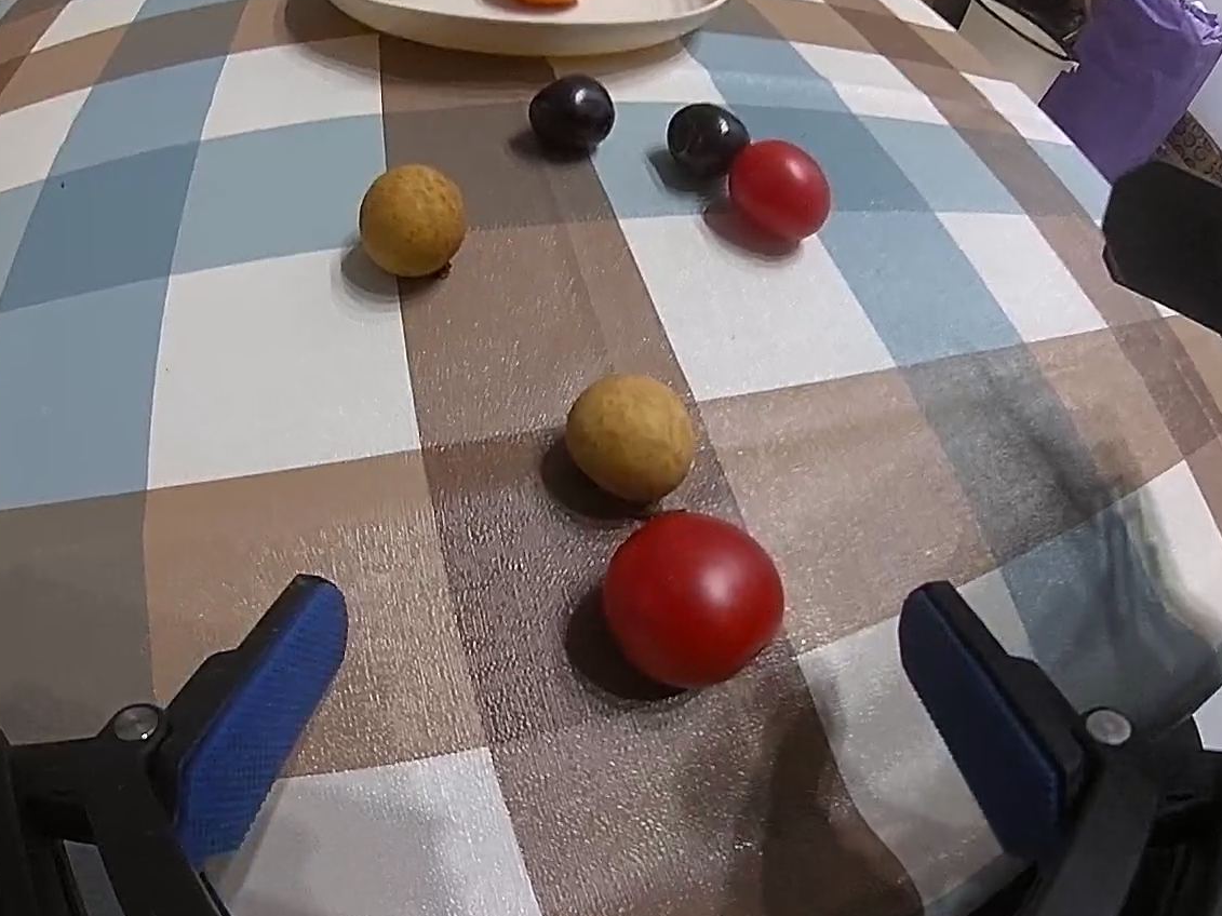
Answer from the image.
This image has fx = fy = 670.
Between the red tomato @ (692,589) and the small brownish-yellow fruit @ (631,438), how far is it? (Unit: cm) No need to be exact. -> They're about 3cm apart.
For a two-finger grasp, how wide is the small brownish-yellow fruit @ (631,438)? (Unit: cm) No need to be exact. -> 3cm, roughly.
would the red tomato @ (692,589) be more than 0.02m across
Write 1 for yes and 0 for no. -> 1
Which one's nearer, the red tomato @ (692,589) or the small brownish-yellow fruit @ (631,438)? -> The red tomato, it seems.
